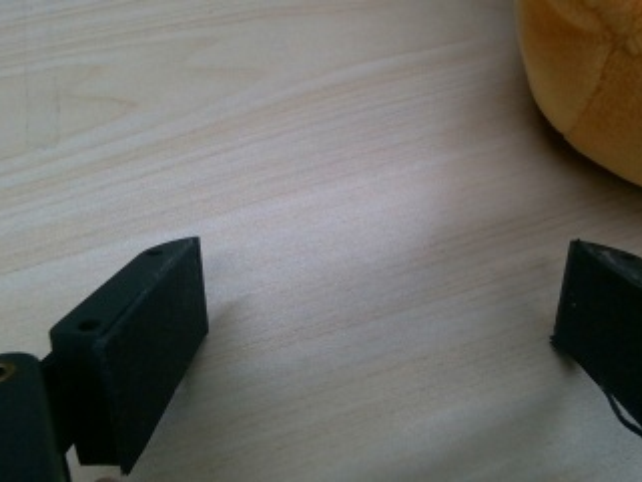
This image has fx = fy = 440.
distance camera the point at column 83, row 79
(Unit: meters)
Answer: approximately 0.148 meters
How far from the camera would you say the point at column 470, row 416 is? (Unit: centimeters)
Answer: approximately 9.6 centimeters
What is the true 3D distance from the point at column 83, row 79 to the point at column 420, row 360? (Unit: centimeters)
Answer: approximately 13.9 centimeters
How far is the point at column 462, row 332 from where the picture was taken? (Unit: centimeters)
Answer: approximately 10.6 centimeters
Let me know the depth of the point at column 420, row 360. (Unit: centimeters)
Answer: approximately 10.3 centimeters
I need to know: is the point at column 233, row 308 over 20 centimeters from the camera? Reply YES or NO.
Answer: NO
